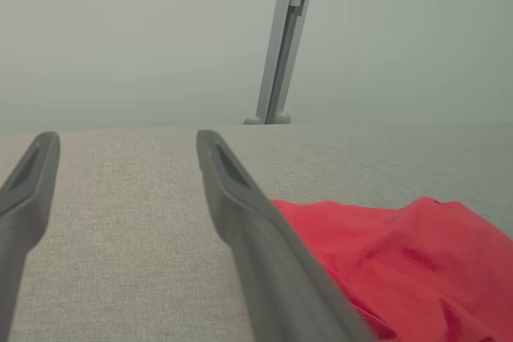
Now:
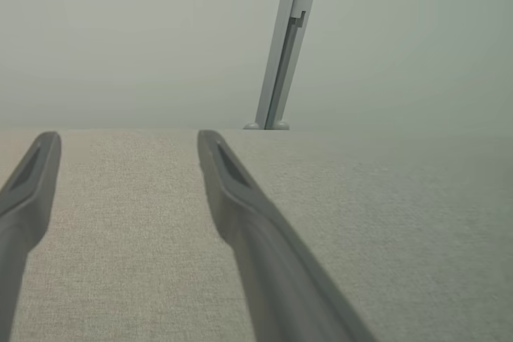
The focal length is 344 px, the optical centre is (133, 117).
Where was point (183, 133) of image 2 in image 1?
[182, 131]
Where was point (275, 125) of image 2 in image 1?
[277, 117]
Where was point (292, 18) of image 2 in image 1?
[291, 7]
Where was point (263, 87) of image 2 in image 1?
[264, 78]
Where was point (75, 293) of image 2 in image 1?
[74, 315]
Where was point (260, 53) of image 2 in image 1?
[259, 43]
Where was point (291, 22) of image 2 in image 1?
[290, 11]
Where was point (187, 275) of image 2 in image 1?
[193, 290]
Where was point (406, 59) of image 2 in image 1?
[409, 44]
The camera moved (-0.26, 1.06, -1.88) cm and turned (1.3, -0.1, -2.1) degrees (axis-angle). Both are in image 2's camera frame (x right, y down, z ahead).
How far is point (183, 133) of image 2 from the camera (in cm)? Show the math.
In image 1: (182, 131)
Lens distortion: small
Without the rotation = (182, 131) rotated by (-1.3, 0.1, 2.1) degrees = (182, 141)
Disparity in y = 141 - 133 = 8 px, too small to triangulate
Estimated depth: about 49.9 cm
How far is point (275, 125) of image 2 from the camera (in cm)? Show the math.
In image 1: (277, 117)
Lens distortion: small
Without the rotation = (277, 117) rotated by (-1.3, 0.1, 2.1) degrees = (278, 130)
Disparity in y = 130 - 125 = 5 px, too small to triangulate
Estimated depth: about 84.4 cm
